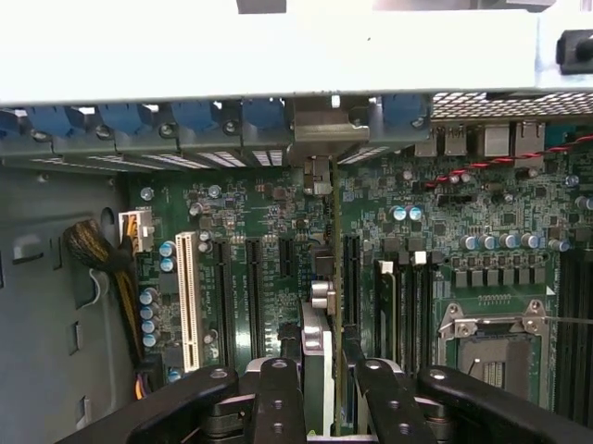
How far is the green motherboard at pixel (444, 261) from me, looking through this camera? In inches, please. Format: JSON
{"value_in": 9.3}
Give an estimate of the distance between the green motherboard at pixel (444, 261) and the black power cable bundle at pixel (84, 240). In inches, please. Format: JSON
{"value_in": 8.0}
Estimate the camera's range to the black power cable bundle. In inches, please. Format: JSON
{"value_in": 6.2}
